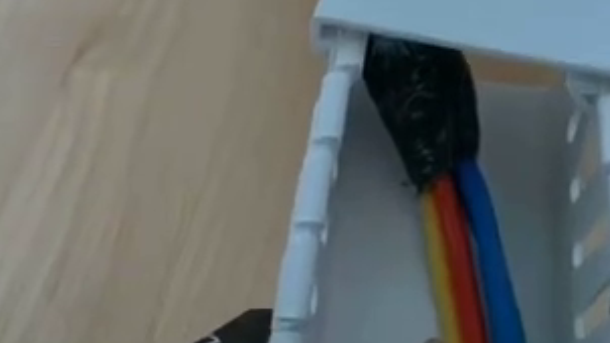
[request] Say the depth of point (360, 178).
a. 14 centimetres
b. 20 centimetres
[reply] a
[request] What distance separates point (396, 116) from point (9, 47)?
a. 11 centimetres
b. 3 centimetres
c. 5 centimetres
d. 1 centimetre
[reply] a
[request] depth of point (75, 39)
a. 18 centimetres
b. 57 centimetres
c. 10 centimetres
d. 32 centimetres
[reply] a
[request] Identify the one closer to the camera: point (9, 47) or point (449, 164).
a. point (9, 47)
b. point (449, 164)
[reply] b
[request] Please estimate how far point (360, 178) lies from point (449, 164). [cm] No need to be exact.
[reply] 2 centimetres
